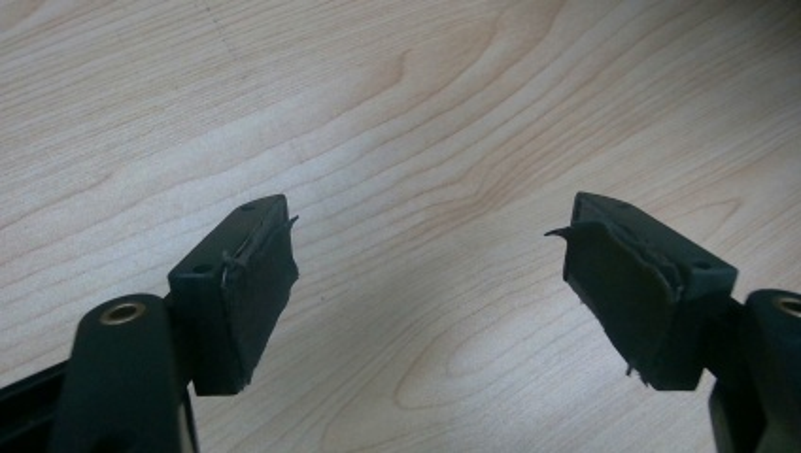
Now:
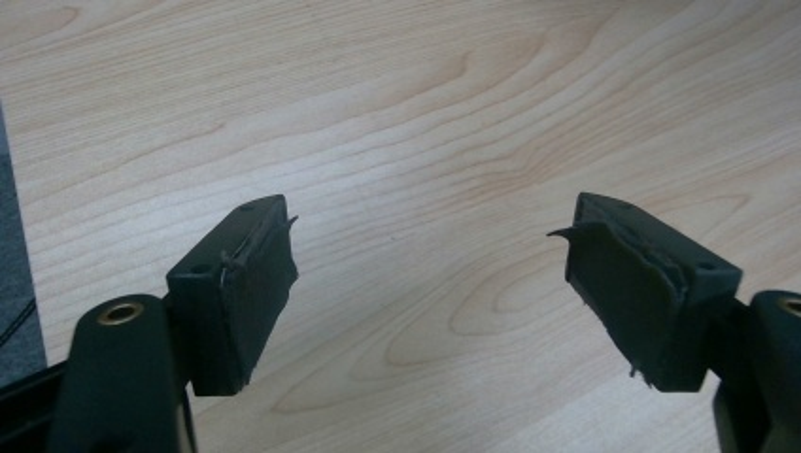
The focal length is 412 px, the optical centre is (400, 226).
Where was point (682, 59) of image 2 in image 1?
[661, 36]
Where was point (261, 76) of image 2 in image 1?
[154, 107]
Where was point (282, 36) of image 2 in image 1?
[178, 53]
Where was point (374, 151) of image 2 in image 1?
[297, 190]
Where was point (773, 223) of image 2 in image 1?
[769, 230]
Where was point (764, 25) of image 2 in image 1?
out of view
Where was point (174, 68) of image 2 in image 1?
[44, 107]
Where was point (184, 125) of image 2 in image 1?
[61, 180]
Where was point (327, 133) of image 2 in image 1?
[239, 172]
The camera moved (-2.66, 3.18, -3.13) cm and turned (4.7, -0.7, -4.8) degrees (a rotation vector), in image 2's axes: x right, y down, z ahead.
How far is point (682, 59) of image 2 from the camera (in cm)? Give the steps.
Match in image 1: (661, 36)
Lens distortion: small
Corrected for the turn = (661, 36) rotated by (-4.7, 0.7, 4.8) degrees = (673, 96)
Shift in y = 96 - 59 = 37 px
Pixels from centre = 96 - 226 = -130 px
Depth = (focal length · move down - pixels from centre · move ahead) / shift = (412 · 3.18 - (-130) · (-3.13)) / 37 = (1310.16 - 406.9) / 37 = 903.26 / 37 = 24.4 cm
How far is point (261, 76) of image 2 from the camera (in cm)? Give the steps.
Match in image 1: (154, 107)
Lens distortion: small
Corrected for the turn = (154, 107) rotated by (-4.7, 0.7, 4.8) degrees = (175, 124)
Shift in x = 175 - 261 = -86 px
Pixels from centre = 175 - 400 = -225 px
Depth = (focal length · move right - pixels from centre · move ahead) / shift = (412 · (-2.66) - (-225) · (-3.13)) / (-86) = (-1095.92 - 704.25) / (-86) = -1800.17 / (-86) = 20.9 cm
